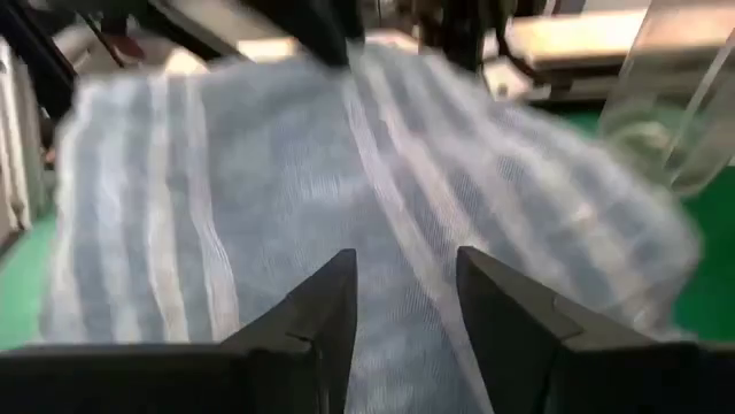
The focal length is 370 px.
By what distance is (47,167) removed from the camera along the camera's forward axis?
328 millimetres

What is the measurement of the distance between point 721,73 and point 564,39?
0.677 ft

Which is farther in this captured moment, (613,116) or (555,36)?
(555,36)

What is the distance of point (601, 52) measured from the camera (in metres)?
0.361

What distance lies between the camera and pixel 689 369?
0.036m

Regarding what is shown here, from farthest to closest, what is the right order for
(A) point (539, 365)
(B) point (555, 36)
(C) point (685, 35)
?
(B) point (555, 36)
(C) point (685, 35)
(A) point (539, 365)

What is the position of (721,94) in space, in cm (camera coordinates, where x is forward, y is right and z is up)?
(21.9, 21.1, 6.7)

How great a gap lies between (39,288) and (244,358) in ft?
1.106

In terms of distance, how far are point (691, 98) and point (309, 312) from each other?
27.7 centimetres

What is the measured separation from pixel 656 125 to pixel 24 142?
0.485 m

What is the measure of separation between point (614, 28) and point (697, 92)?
8.46 inches

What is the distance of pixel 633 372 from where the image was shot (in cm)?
4.3

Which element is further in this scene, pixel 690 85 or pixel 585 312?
pixel 690 85

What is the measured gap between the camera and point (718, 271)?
0.760 feet

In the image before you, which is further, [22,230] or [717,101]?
[22,230]

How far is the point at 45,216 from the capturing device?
1.064ft

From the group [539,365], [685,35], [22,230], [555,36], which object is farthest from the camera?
[555,36]

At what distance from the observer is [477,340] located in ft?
0.286

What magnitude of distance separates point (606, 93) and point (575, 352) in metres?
0.365

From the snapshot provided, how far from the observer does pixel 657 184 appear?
0.872 feet

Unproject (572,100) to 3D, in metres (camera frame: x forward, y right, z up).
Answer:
(0.339, 0.189, 0.098)

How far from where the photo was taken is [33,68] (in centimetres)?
31.3

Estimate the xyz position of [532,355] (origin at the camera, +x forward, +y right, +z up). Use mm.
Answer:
(64, 29, -25)
